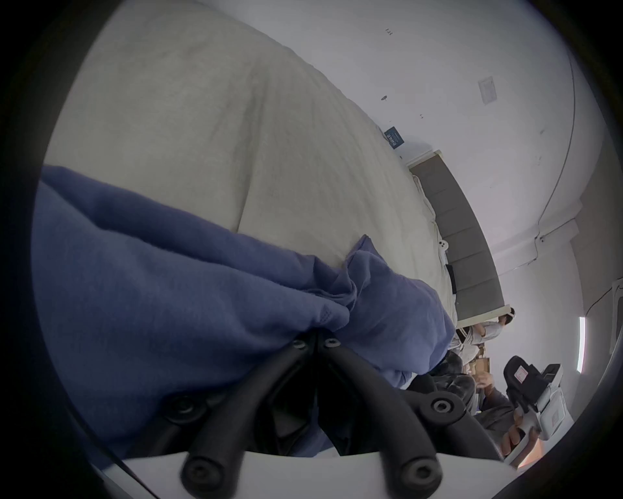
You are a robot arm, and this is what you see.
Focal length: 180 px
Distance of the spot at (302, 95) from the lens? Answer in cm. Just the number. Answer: 23.6
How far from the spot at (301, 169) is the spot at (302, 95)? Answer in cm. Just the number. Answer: 19.4
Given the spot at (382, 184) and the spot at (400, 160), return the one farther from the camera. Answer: spot at (400, 160)
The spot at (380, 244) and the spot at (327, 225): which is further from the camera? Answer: spot at (380, 244)
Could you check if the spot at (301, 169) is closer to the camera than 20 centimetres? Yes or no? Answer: Yes
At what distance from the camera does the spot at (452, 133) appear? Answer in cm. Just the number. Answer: 94.5
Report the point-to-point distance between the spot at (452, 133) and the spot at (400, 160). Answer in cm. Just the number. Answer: 57.7
